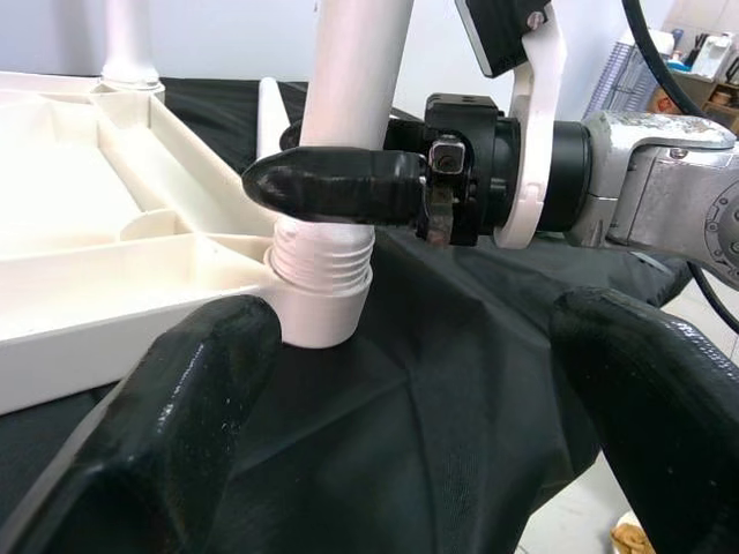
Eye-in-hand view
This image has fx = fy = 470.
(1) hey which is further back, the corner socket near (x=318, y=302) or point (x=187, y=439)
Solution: corner socket near (x=318, y=302)
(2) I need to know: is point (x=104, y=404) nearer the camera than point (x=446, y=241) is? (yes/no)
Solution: yes
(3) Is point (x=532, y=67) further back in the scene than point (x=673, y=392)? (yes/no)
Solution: yes
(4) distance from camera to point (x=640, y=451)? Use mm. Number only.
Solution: 69
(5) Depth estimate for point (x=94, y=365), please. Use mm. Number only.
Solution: 159
